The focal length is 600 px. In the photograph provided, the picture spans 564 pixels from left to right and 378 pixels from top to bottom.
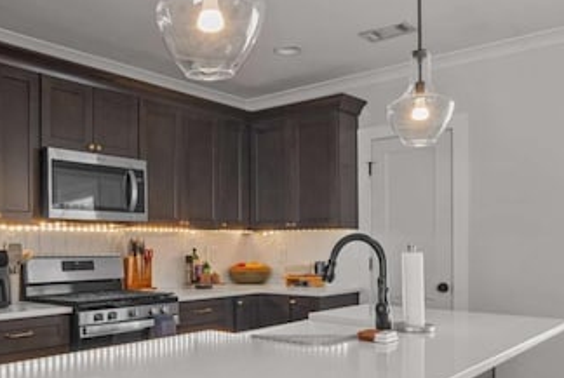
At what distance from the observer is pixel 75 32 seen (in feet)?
12.0

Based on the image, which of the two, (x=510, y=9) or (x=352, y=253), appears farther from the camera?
(x=352, y=253)

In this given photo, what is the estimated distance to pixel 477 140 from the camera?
14.5ft

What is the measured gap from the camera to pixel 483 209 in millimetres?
4359

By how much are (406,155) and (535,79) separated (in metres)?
0.94

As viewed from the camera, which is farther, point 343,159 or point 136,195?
point 343,159

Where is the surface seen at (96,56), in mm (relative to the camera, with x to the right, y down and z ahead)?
(-1300, -922, 4156)

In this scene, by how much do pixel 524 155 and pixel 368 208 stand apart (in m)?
1.14

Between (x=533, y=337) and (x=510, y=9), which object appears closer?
(x=533, y=337)

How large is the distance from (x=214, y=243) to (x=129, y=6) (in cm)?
241

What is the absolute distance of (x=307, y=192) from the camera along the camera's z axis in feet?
16.1

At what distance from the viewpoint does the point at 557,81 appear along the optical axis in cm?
418

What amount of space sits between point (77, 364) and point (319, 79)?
376 centimetres

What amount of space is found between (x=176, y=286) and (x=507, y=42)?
291 cm

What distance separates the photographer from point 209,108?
15.8 feet

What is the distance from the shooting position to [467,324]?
105 inches

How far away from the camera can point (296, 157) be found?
16.3 feet

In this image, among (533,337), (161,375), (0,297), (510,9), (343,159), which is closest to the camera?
(161,375)

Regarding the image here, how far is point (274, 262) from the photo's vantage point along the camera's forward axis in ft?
17.7

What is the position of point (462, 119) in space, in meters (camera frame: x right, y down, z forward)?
(1.21, -0.46, 4.47)

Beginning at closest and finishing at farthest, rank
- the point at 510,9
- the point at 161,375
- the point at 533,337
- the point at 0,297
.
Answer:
the point at 161,375, the point at 533,337, the point at 0,297, the point at 510,9

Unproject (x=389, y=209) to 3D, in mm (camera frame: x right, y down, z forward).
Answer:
(783, 170, 4739)

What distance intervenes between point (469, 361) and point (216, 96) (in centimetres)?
384
